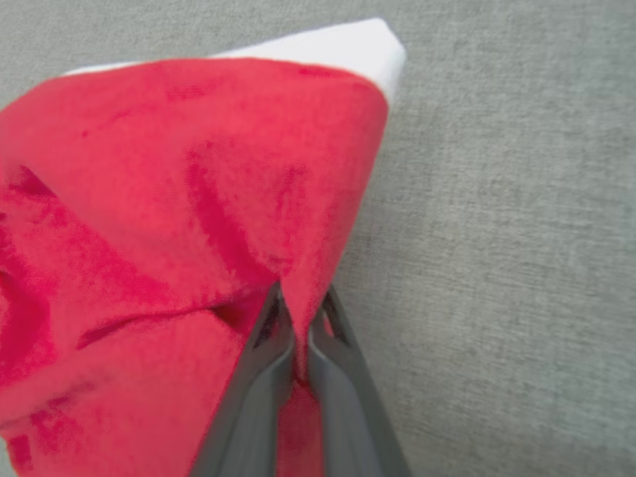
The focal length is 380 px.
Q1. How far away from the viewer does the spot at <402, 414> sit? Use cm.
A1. 10.5 centimeters

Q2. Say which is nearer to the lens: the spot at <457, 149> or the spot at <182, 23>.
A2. The spot at <457, 149>

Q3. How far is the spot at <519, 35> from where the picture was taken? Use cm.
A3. 12.3 centimeters

